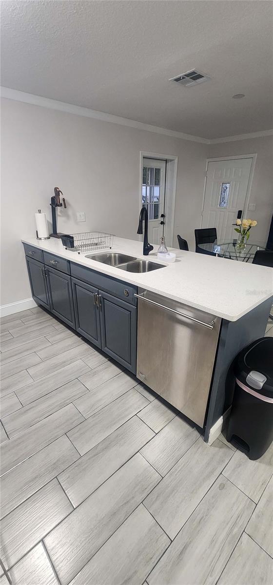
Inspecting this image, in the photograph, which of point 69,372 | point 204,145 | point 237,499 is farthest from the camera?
point 204,145

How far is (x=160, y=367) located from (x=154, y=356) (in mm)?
79

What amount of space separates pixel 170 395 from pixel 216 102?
3.14 meters

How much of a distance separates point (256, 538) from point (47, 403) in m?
1.41

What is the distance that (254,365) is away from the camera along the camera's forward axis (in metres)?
1.31

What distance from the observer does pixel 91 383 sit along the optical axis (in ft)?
6.61

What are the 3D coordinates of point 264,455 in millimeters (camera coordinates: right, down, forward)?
(764, 970, 1501)

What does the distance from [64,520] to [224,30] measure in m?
2.95

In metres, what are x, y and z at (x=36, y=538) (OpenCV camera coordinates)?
(-0.45, 1.10, 1.13)

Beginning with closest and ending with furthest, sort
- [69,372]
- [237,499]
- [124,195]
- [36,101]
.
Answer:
[237,499] < [69,372] < [36,101] < [124,195]

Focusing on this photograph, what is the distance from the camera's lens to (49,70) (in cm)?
212

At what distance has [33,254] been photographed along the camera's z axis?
9.50ft

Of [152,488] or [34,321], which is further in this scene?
[34,321]

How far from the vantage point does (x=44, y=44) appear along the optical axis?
175 centimetres

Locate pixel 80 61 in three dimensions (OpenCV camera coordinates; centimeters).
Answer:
(-44, -180, 196)

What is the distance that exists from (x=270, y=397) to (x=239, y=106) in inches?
131

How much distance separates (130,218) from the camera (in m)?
4.08

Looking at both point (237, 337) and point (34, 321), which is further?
point (34, 321)

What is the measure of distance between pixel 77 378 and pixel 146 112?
130 inches

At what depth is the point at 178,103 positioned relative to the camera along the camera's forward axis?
2.89 meters

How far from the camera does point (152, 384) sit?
1.80 metres

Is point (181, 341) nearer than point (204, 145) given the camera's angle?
Yes

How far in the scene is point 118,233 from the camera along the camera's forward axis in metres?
4.00
